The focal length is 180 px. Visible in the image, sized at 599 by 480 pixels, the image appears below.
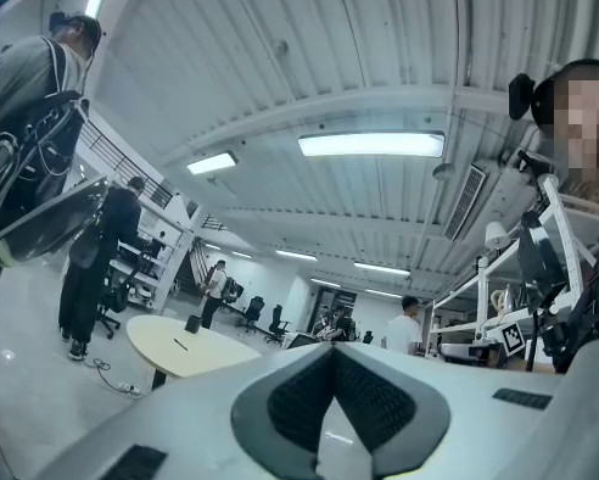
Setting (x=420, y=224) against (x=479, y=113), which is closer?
(x=479, y=113)

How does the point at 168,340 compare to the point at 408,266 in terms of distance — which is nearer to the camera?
the point at 168,340

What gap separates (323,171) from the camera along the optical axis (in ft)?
7.63

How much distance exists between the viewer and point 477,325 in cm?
94.1

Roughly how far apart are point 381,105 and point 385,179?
1034 millimetres

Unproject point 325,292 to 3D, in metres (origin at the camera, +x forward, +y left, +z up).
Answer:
(5.603, -0.802, -1.677)

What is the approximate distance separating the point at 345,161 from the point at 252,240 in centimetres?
399.9

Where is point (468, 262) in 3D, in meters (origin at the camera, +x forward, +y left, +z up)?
(2.727, -3.323, -0.429)

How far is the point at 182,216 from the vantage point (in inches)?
310.08

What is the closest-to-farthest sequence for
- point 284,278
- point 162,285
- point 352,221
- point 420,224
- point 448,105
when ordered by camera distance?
point 448,105 → point 420,224 → point 352,221 → point 162,285 → point 284,278

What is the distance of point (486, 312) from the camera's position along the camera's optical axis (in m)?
0.92

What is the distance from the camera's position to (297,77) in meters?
1.34

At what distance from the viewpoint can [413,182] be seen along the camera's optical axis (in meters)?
1.85

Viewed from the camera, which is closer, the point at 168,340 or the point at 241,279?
the point at 168,340

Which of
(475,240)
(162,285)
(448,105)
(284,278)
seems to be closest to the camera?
(448,105)

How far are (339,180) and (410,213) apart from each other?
45.22 inches

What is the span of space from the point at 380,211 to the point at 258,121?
79.45 inches

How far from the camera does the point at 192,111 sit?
6.697 feet

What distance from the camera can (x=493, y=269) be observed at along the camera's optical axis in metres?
0.92

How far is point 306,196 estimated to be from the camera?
2986 millimetres

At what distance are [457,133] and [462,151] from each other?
211 millimetres

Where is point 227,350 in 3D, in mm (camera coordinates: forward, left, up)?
(1206, 553, -796)

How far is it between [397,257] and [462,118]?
10.517 feet
